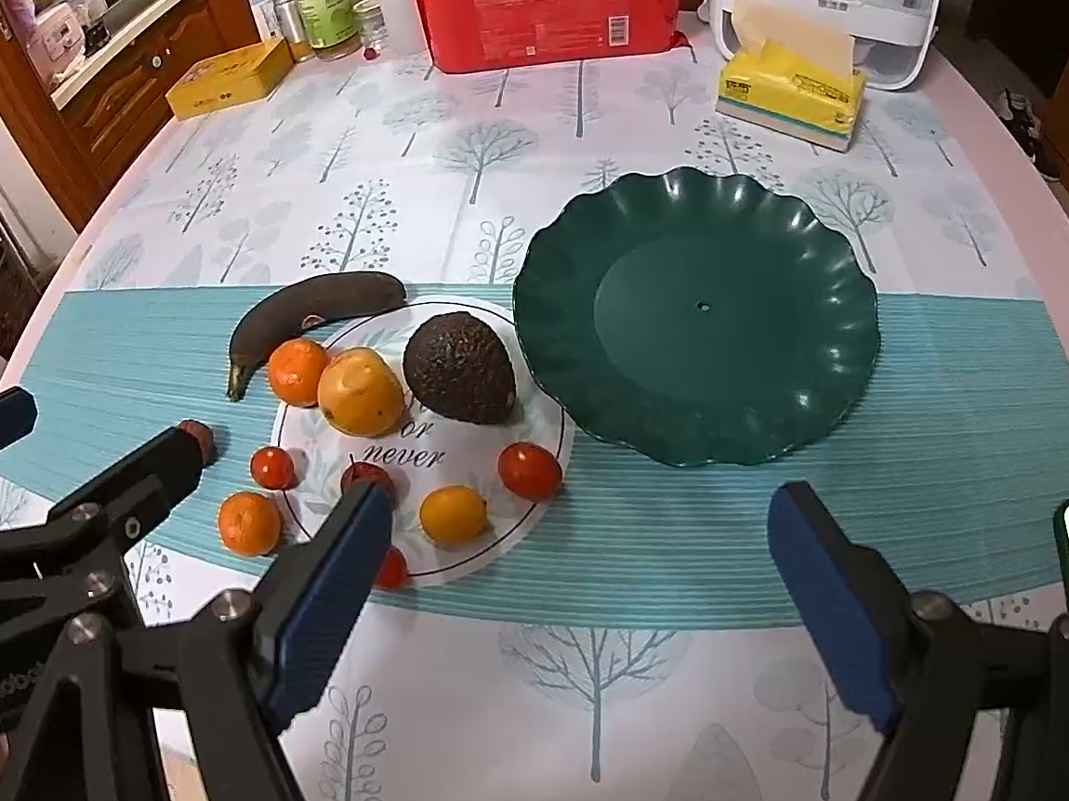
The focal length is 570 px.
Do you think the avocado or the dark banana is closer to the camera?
The avocado.
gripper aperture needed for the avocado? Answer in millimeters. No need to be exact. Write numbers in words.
Sixty-three millimetres.
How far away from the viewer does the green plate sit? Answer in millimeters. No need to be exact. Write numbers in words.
Three hundred sixty-six millimetres.
